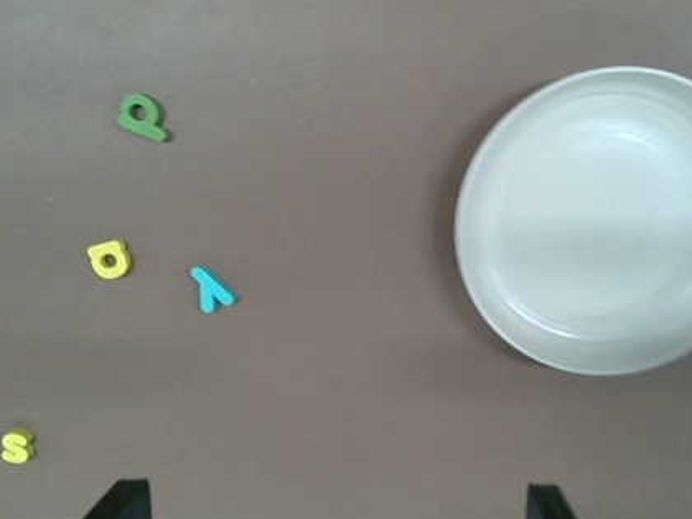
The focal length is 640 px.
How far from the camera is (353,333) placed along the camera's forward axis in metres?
0.45

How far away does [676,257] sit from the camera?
413 millimetres

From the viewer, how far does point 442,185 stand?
0.42 metres

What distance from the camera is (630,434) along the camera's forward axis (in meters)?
0.45

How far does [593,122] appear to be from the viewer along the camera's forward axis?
0.40m

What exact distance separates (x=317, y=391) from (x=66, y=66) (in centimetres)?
27.6

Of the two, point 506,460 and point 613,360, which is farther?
point 506,460

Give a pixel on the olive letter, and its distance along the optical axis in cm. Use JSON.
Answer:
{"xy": [144, 119], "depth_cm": 42.4}

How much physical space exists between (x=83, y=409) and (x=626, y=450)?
0.40 metres

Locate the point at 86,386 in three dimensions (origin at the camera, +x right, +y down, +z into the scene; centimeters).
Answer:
(-19.1, 9.4, 48.1)

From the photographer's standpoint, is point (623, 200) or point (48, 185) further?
point (48, 185)

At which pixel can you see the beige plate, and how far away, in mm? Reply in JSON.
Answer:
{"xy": [617, 219], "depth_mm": 411}

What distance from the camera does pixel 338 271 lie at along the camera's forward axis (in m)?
0.44

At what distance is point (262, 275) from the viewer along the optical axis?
1.470 feet

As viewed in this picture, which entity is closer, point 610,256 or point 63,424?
point 610,256

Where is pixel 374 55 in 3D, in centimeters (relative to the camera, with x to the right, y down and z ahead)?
(1.9, -13.0, 40.7)

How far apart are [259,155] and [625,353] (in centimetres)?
28.0

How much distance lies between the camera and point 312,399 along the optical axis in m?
0.47

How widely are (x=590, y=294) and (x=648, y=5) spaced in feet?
0.61
